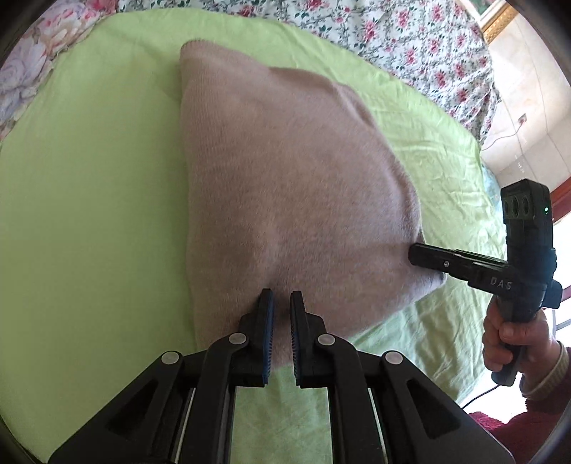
[INFO] camera range to the spot at pixel (314, 305): 132mm
[INFO] the spot at pixel (167, 89)-to-spot at pixel (412, 93) depth gap: 227mm
[INFO] the spot at pixel (289, 351) distance from the spot at pixel (314, 305): 33mm
[INFO] the spot at pixel (184, 258) observed depth: 143mm
